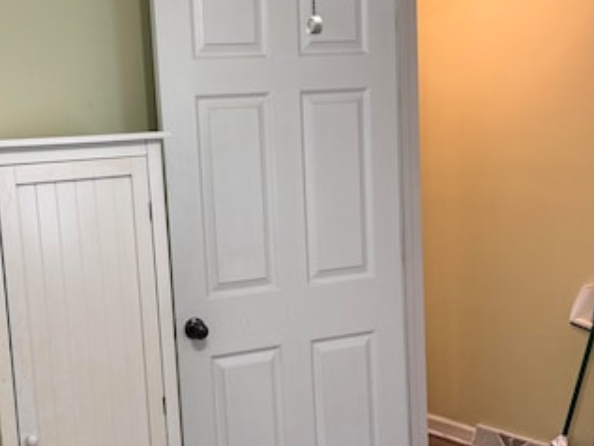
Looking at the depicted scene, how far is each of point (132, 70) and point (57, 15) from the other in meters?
0.28

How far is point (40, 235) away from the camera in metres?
1.94

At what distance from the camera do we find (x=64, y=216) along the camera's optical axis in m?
1.98

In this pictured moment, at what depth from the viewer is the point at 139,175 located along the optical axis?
2086 millimetres

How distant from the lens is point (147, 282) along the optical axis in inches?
83.6

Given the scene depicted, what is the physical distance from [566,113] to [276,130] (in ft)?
4.88

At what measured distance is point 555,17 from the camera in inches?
138

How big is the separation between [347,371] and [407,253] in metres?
0.45

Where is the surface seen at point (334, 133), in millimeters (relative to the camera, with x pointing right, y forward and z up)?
(112, 2664, 276)

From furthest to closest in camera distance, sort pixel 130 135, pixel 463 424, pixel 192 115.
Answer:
1. pixel 463 424
2. pixel 192 115
3. pixel 130 135

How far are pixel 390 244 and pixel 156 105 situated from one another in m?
0.89

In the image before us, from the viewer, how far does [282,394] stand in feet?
8.66

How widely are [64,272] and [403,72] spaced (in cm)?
138

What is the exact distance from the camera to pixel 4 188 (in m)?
1.88

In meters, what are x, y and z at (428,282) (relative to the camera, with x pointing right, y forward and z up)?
(0.62, 4.14, -0.28)

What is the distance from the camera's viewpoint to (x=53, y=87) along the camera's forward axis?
237 centimetres

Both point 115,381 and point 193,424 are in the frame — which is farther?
point 193,424

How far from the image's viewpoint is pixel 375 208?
108 inches

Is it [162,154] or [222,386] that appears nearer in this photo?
[162,154]

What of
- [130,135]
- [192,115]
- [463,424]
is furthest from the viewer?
[463,424]

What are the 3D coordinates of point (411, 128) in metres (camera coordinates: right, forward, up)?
(0.37, 2.87, 0.31)

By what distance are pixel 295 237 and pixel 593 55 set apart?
60.4 inches

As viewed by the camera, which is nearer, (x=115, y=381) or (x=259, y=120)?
(x=115, y=381)
